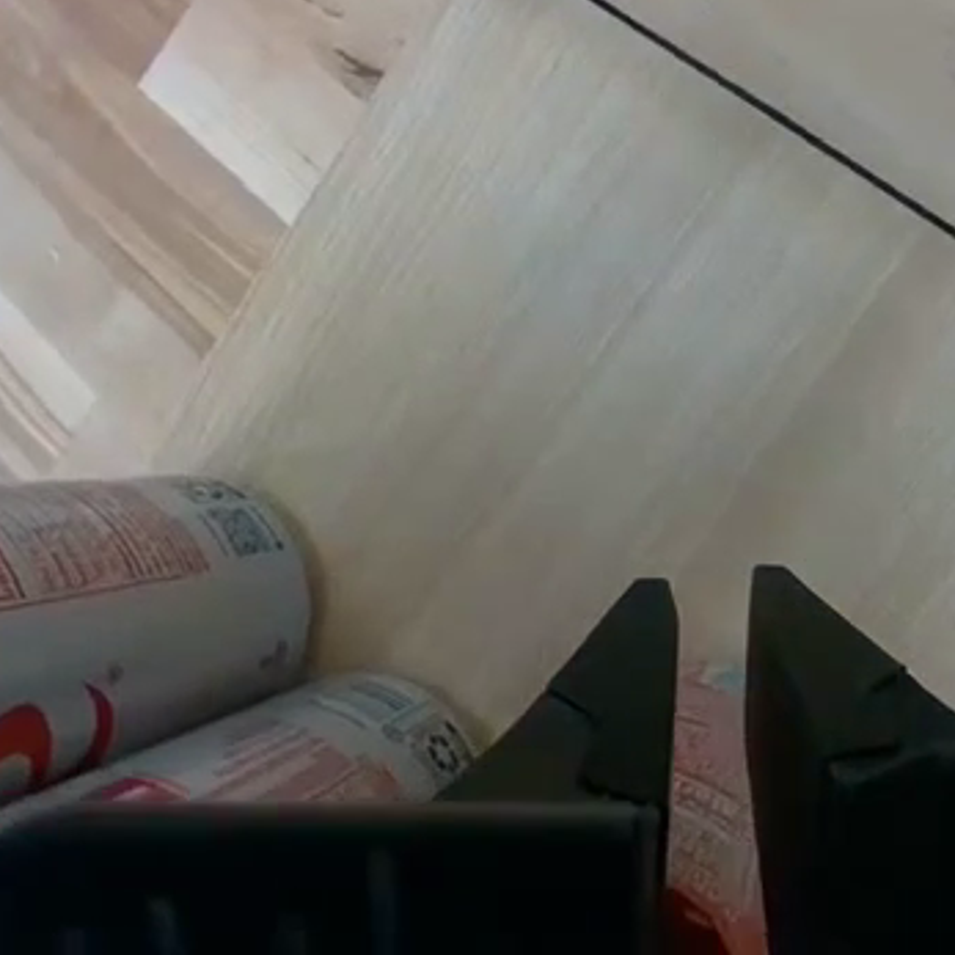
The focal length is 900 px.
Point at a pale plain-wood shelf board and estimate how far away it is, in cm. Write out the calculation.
Position in the image: (615, 359)
Edges: (487, 722), (846, 174)
Apparent span = √((846 − 487)² + (722 − 174)²) = 655 px
Physical span ≈ 15.2 cm
Distance = focal length × physical span / apparent span = 900 × 15.2 / 655 = 20.9 cm
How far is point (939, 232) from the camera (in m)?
0.19
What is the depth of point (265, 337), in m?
0.23
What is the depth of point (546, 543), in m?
0.21
